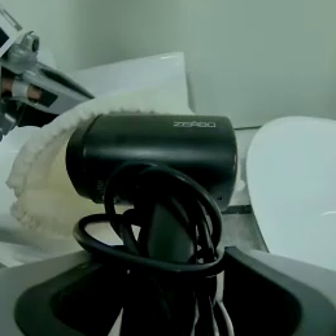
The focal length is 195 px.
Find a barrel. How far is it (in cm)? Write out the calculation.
Position in the image: (153, 152)
Opposite edges: (66, 156), (236, 163)
Apparent span = √((236 − 66)² + (163 − 156)²) = 170 px
Real span ≈ 11.3 cm
Distance = focal length × real span ÷ apparent span = 195 × 11.3 ÷ 170 = 13.0 cm
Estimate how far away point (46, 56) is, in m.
0.446
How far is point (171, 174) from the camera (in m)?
0.111
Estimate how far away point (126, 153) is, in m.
0.121
